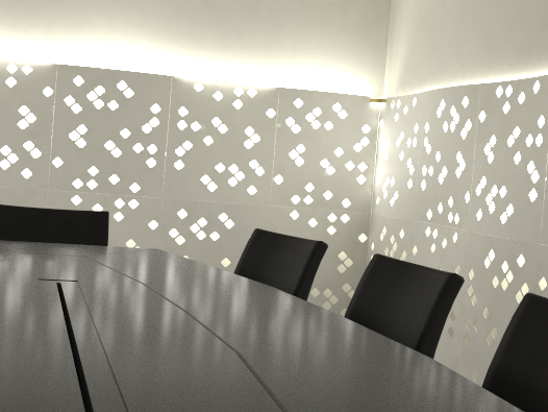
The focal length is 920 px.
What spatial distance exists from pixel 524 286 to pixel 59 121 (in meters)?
2.48

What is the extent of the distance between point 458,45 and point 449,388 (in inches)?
130

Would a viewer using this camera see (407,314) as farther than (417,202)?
No

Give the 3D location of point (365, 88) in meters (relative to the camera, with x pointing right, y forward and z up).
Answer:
(0.53, 5.34, 0.68)

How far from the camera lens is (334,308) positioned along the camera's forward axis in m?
5.21

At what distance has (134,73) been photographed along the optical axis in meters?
4.83

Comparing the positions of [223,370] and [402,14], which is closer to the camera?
[223,370]

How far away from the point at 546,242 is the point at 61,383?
261 centimetres

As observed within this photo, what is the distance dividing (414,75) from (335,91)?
1.71 feet

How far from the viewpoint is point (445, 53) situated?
15.1 feet

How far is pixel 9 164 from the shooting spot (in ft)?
15.9

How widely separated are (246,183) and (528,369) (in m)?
3.38

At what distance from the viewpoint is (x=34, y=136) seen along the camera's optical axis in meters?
4.74

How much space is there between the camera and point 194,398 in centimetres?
120

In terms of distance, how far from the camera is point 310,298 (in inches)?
204

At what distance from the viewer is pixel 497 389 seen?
5.89ft

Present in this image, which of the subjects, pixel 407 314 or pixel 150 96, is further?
pixel 150 96

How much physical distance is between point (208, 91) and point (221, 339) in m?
3.47

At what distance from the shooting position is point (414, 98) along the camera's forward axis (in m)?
4.80

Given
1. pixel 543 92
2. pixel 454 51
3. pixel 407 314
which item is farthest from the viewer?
pixel 454 51

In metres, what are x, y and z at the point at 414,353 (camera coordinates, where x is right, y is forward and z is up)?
(0.25, 1.64, -0.26)

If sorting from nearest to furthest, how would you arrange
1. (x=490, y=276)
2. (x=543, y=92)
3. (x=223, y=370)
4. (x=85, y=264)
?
(x=223, y=370) < (x=85, y=264) < (x=543, y=92) < (x=490, y=276)

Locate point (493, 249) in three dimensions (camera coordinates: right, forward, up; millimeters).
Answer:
(908, 3829, -181)
